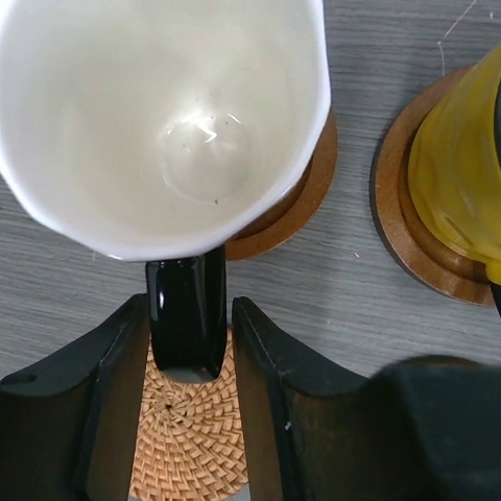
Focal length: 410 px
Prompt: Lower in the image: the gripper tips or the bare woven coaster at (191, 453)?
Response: the bare woven coaster at (191, 453)

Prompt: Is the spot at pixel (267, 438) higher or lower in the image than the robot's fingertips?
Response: lower

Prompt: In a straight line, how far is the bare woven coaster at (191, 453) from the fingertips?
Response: approx 10.8cm

